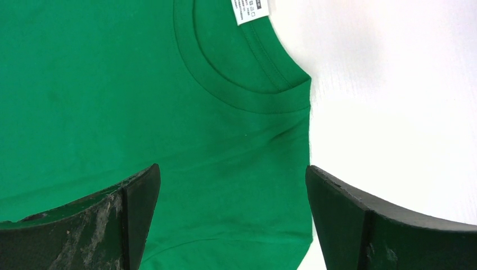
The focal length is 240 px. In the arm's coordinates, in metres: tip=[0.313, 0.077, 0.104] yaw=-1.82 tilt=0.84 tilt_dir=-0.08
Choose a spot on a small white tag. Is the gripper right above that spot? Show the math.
Small white tag: pixel (253, 11)
Where the gripper would land: (250, 153)
Error right in the picture ≈ 0.002 m
Error up in the picture ≈ 0.133 m
Picture right, in the arm's axes = (cos(yaw), sin(yaw)) = (cos(-1.82), sin(-1.82)) = (-0.247, -0.969)
Picture up, in the arm's axes = (-sin(yaw), cos(yaw)) = (0.969, -0.247)
Move = error right · picture right + error up · picture up = 0.002 · (-0.247, -0.969) + 0.133 · (0.969, -0.247) = (0.128, -0.035) m
Target = tip + move = (0.313, 0.077) + (0.128, -0.035) = (0.441, 0.042) m
Length of the move = √(0.128² + (-0.035)²) = 0.133 m
Lined up (within 0.02 m)? 0.133 ≥ 0.02, so no
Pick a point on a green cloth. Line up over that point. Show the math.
Green cloth: pixel (143, 84)
Where the gripper would land: (250, 153)
Error right in the picture ≈ -0.110 m
Error up in the picture ≈ 0.069 m
Picture right, in the arm's axes = (cos(yaw), sin(yaw)) = (cos(-1.82), sin(-1.82)) = (-0.247, -0.969)
Picture up, in the arm's axes = (-sin(yaw), cos(yaw)) = (0.969, -0.247)
Move = error right · picture right + error up · picture up = -0.110 · (-0.247, -0.969) + 0.069 · (0.969, -0.247) = (0.094, 0.090) m
Target = tip + move = (0.313, 0.077) + (0.094, 0.090) = (0.407, 0.167) m
Length of the move = √(0.094² + 0.090²) = 0.130 m
Lined up before moving (within 0.02 m)? 0.130 ≥ 0.02, so no
